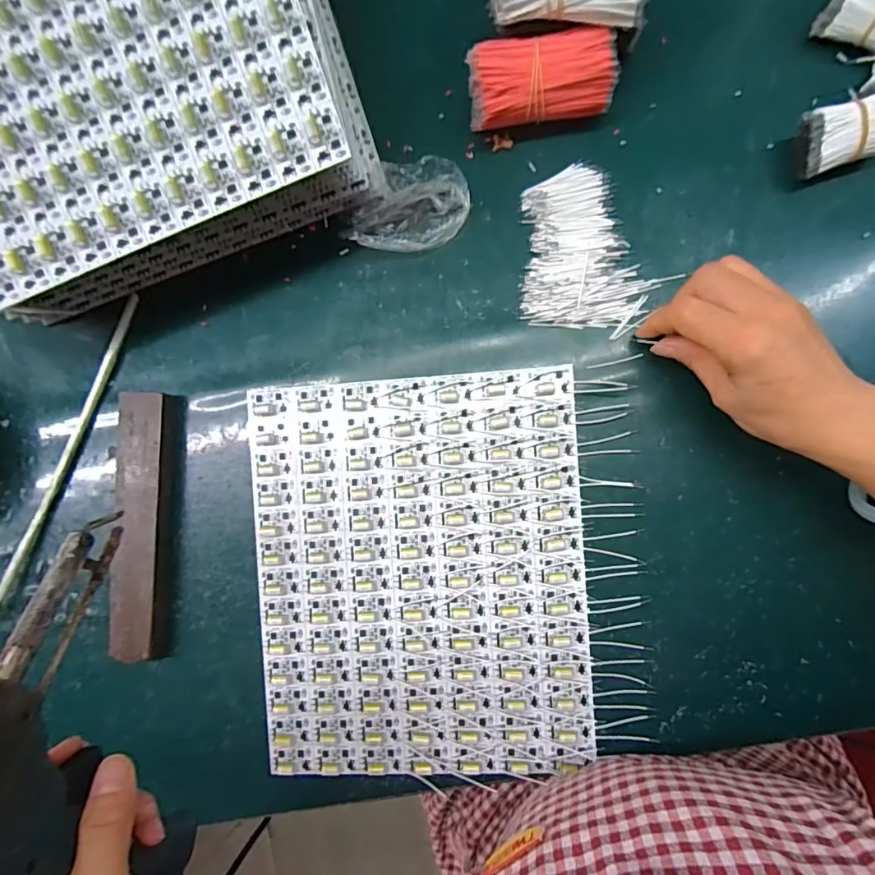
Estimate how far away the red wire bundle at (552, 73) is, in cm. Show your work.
Edges: (469, 88), (619, 67)
Physical size ≈ 10.1 cm
Size in pixels = √((619 - 469)² + (88 - 67)²) = 151 px
Focal length ≈ 480 px
Distance from the camera = focal length × physical size / size in pixels = 480 × 10.1 / 151 = 32.1 cm
